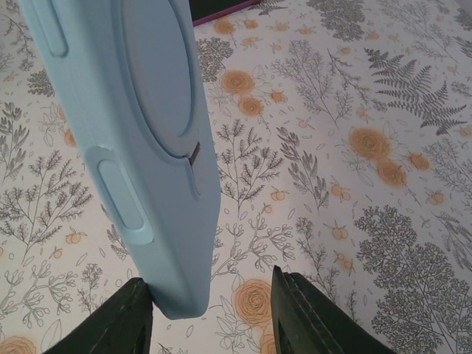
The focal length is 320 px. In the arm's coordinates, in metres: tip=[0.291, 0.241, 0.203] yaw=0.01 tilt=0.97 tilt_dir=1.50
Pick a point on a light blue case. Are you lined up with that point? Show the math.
Light blue case: pixel (116, 44)
Where the gripper would land, going straight down: (218, 295)
Error right in the picture ≈ -0.026 m
Error up in the picture ≈ 0.036 m
Picture right, in the arm's axes = (cos(yaw), sin(yaw)) = (cos(0.01), sin(0.01)) = (1.000, 0.010)
Picture up, in the arm's axes = (-sin(yaw), cos(yaw)) = (-0.010, 1.000)
Move = error right * picture right + error up * picture up = -0.026 * (1.000, 0.010) + 0.036 * (-0.010, 1.000) = (-0.026, 0.036) m
New position = tip + move = (0.291, 0.241) + (-0.026, 0.036) = (0.265, 0.277) m
Length of the move = sqrt((-0.026)^2 + 0.036^2) = 0.044 m
Lined up (within 0.02 m)? 0.044 >= 0.02, so no
